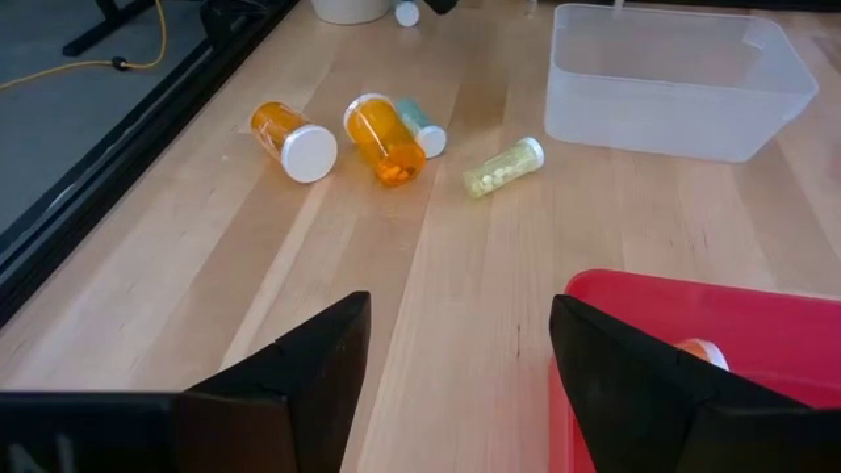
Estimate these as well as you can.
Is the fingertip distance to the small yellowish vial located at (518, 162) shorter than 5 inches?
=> No
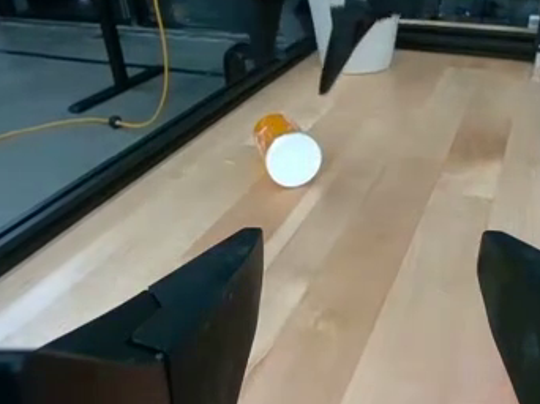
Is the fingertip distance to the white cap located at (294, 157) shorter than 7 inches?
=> No
